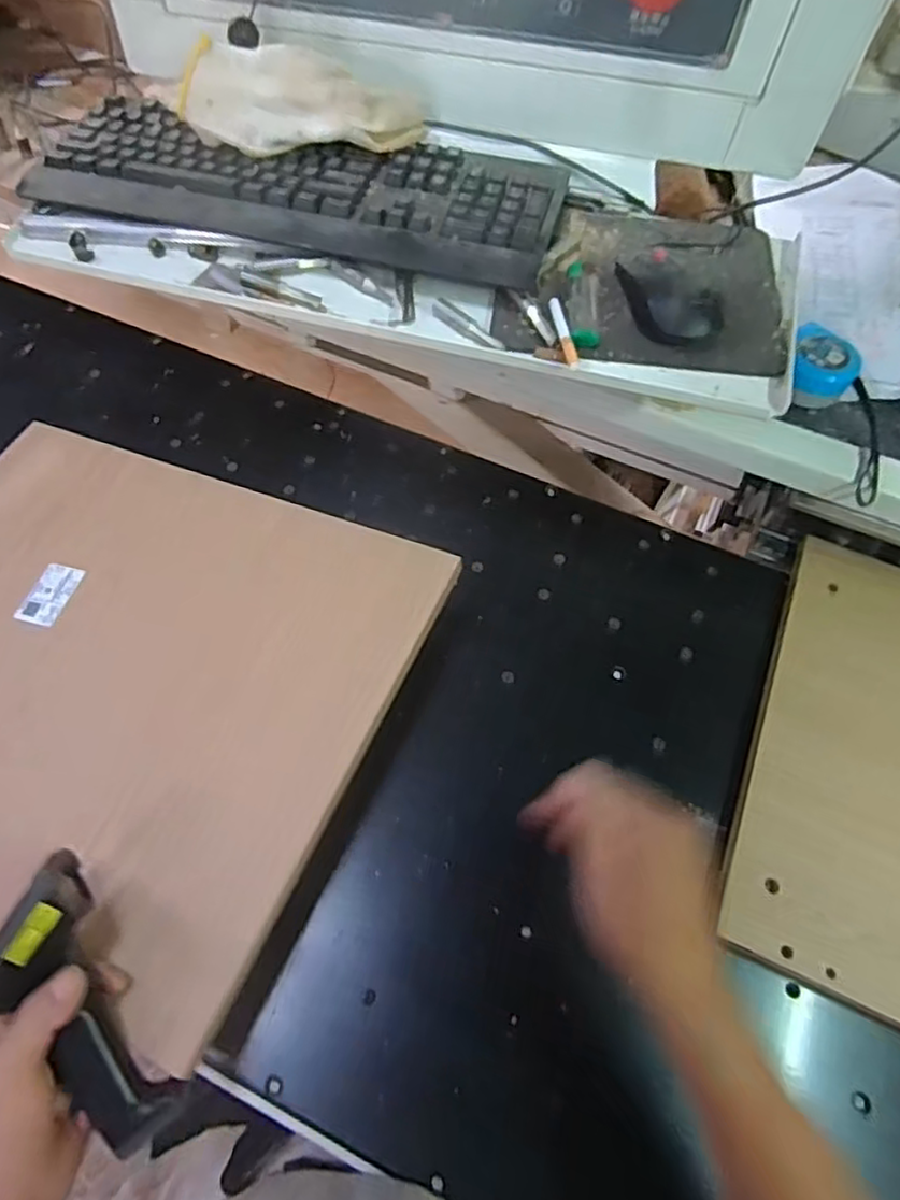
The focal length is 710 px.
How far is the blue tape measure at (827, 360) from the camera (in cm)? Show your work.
Edges: (816, 323), (816, 408)
Actual size ≈ 7.4 cm
Size in the image = 408 − 323 = 85 px
Distance from the camera = focal length × actual size / size in the image = 710 × 7.4 / 85 = 61.8 cm
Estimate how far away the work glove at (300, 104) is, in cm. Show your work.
Edges: (175, 94), (427, 115)
Actual size ≈ 21.3 cm
Size in the image = √((427 − 175)² + (115 − 94)²) = 253 px
Distance from the camera = focal length × actual size / size in the image = 710 × 21.3 / 253 = 59.8 cm
